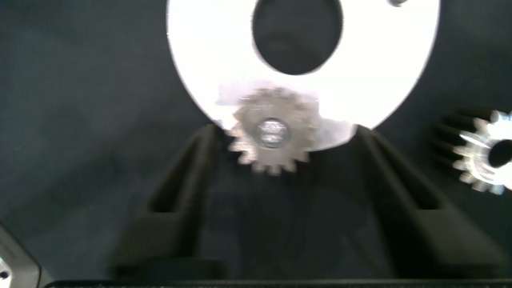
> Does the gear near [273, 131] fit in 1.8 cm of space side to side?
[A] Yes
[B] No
B
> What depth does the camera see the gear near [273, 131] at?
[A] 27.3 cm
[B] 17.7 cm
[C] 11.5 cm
C
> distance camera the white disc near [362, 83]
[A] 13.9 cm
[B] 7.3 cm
A
